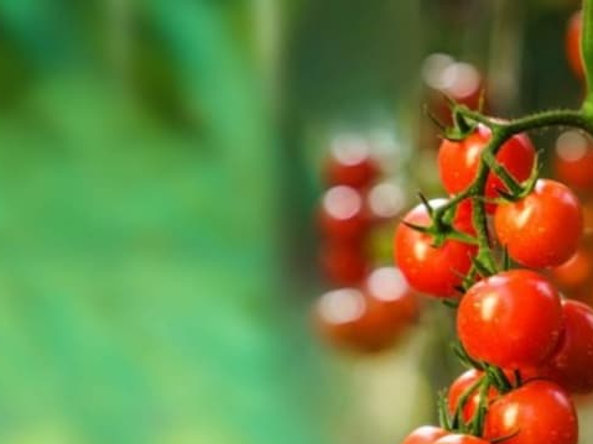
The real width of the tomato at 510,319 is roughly 3 cm.
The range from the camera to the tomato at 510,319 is 61 cm.
